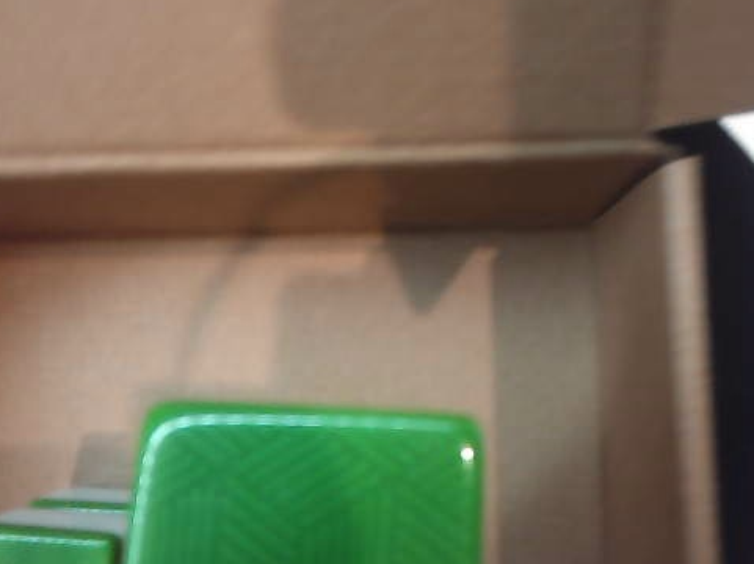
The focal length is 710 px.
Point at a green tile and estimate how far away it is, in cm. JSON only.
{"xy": [304, 553], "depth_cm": 5.8}
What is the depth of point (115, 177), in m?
0.143
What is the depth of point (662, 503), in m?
0.138
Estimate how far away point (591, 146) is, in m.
0.131
